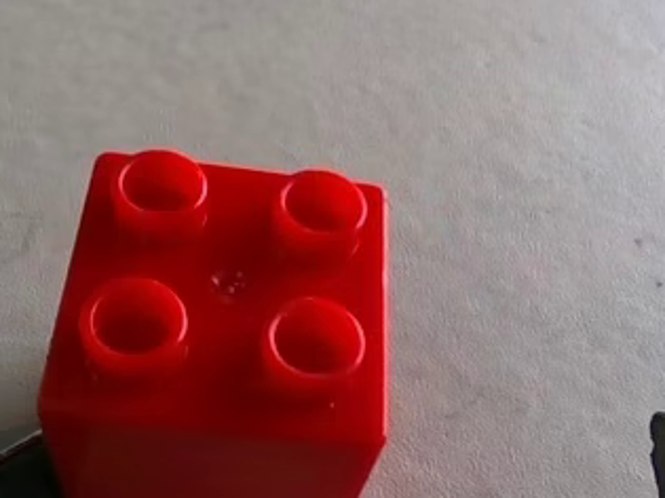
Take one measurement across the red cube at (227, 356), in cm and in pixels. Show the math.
Physical span ~ 3.1 cm
Opposite edges: (52, 342), (384, 370)
Apparent span = sqrt((384 - 52)**2 + (370 - 342)**2) = 333 px
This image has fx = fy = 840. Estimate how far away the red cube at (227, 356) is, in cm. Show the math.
Distance from the camera = focal length * physical span / apparent span = 840 * 3.1 / 333 = 7.8 cm
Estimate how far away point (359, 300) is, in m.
0.09
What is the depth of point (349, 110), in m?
0.14
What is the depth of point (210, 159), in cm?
13.4
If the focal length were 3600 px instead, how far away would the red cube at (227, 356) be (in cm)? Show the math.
Distance from the camera = focal length * physical span / apparent span = 3600 * 3.1 / 333 = 33.5 cm
